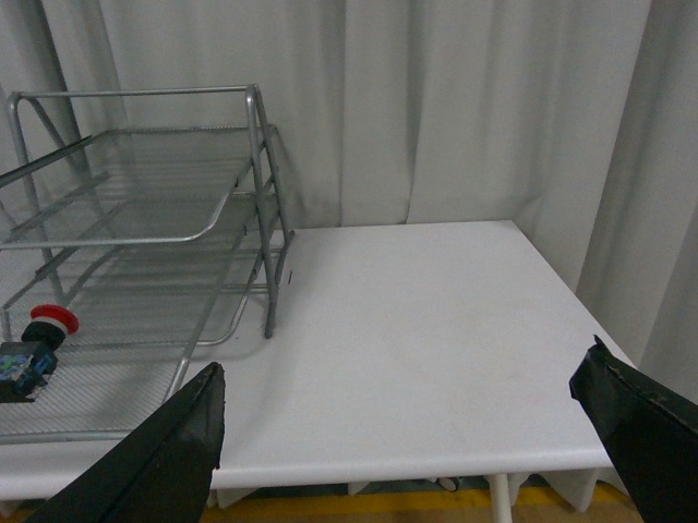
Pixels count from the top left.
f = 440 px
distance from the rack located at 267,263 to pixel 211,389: 46.9 centimetres
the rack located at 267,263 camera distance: 55.2 centimetres
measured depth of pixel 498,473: 38.1 centimetres
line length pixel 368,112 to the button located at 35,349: 52.7 centimetres
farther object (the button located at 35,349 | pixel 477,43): pixel 477,43
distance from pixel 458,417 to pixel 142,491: 39.8 centimetres
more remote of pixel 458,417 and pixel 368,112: pixel 368,112
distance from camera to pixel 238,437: 40.8 centimetres
